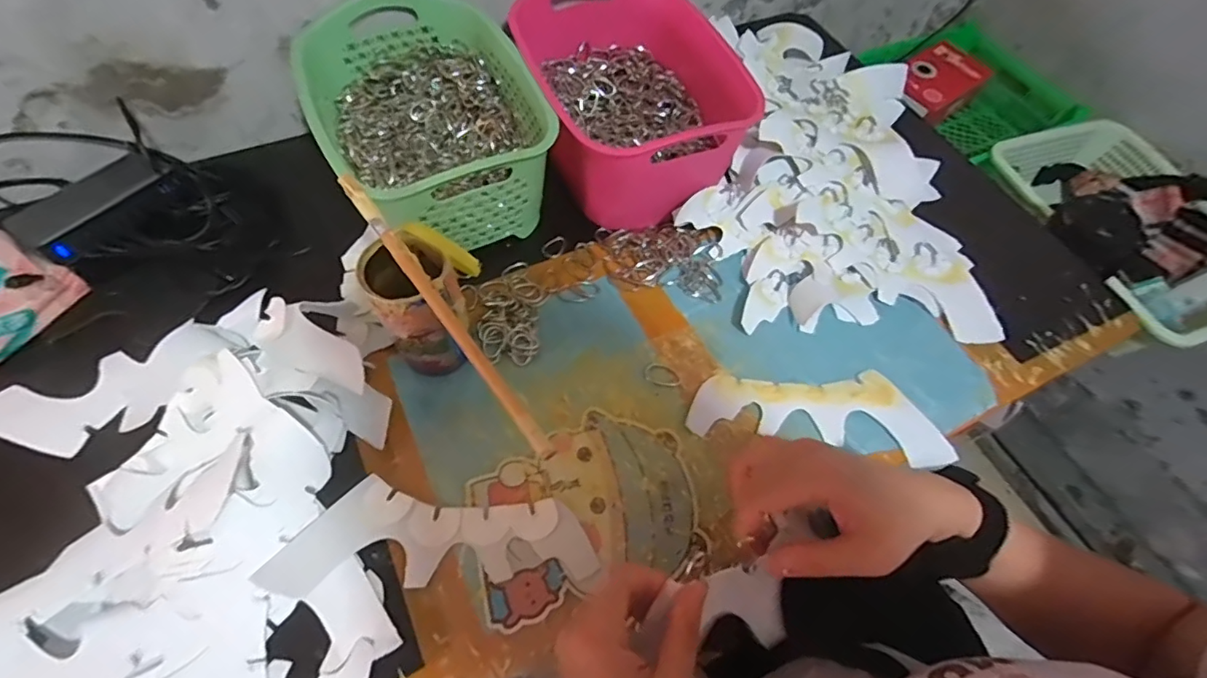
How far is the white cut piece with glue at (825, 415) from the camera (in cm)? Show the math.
Opposite edges: (688, 415), (958, 456)
Physical size across the view ≈ 24.2 cm
Size in the image = sqrt((958 - 688)^2 + (456 - 415)^2) = 273 px
Focal length ≈ 540 px
Distance = focal length * physical size / size in the image = 540 * 24.2 / 273 = 47.9 cm
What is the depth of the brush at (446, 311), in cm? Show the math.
Opposite edges: (342, 174), (549, 456)
Physical size across the view ≈ 23.6 cm
Size in the image = sqrt((549 - 342)^2 + (456 - 174)^2) = 350 px
Distance = focal length * physical size / size in the image = 540 * 23.6 / 350 = 36.4 cm
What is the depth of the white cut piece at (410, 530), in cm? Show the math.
Opposite edges: (249, 580), (601, 564)
Physical size across the view ≈ 26.1 cm
Size in the image = sqrt((601 - 249)^2 + (580 - 564)^2) = 352 px
Distance = focal length * physical size / size in the image = 540 * 26.1 / 352 = 40.0 cm
